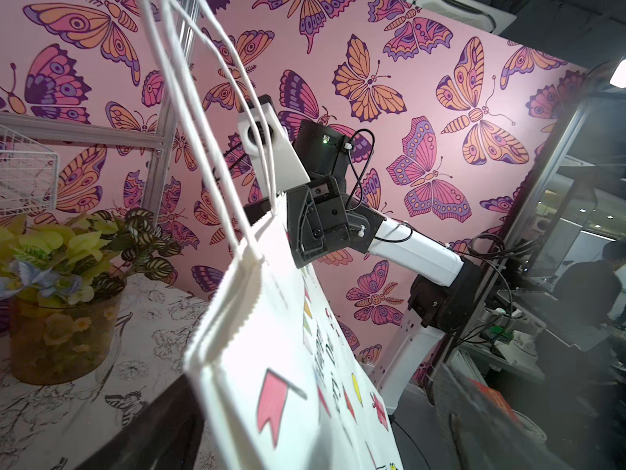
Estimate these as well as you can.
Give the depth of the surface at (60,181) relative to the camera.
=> approx. 58.9 centimeters
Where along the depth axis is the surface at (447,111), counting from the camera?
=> approx. 65.7 centimeters
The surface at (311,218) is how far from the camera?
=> approx. 24.7 centimeters
